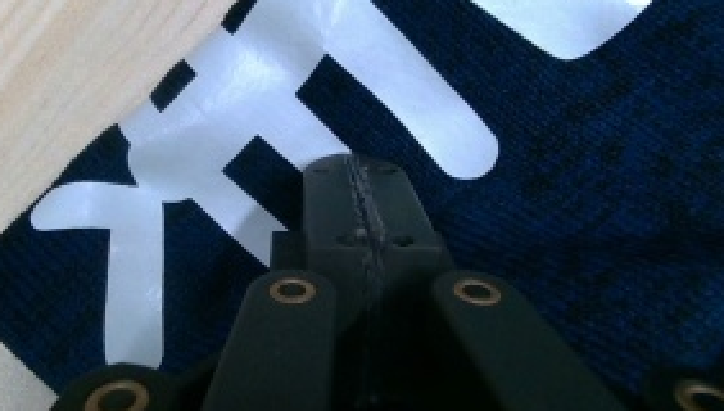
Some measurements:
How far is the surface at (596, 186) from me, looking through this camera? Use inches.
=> 4.5 in
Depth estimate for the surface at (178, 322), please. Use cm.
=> 9.8 cm
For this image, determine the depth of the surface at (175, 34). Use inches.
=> 5.2 in
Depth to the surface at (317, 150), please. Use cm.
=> 11.0 cm
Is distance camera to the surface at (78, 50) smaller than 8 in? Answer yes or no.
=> yes
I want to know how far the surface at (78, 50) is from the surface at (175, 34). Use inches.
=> 0.9 in
